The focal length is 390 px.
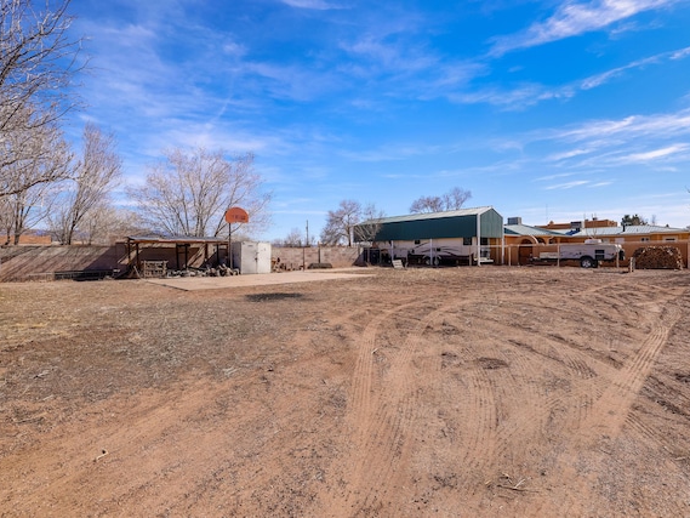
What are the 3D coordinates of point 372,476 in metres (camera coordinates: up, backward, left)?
(-1.53, -2.72, -0.20)

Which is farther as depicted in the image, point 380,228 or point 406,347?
point 380,228

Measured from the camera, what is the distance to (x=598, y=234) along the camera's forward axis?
1451 inches

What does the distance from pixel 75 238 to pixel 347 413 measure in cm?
2984

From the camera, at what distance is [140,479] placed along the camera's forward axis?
270 centimetres

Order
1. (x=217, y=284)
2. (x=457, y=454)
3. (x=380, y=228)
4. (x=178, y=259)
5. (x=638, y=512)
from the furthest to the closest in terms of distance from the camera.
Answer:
1. (x=380, y=228)
2. (x=178, y=259)
3. (x=217, y=284)
4. (x=457, y=454)
5. (x=638, y=512)

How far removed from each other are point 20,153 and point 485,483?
6796 millimetres

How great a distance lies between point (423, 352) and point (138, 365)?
4.03m

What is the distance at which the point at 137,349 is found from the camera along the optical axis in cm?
610

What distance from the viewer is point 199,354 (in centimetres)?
584

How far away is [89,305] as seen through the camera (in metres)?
11.1

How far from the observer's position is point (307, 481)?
2.67 m

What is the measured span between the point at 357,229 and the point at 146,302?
1258 inches

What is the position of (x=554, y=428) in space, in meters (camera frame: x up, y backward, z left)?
(-1.50, -3.37, -1.85)

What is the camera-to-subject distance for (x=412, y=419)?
142 inches

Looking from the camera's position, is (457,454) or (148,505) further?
(457,454)

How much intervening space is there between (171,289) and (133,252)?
906 centimetres

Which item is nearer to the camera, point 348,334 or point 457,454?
point 457,454

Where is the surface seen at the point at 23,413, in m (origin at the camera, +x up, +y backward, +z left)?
(-1.48, -3.78, 3.09)

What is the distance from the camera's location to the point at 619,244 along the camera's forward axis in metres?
25.0

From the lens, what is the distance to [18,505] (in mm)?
2450

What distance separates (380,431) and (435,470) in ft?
2.27

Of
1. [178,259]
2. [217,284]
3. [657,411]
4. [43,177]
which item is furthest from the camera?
[178,259]
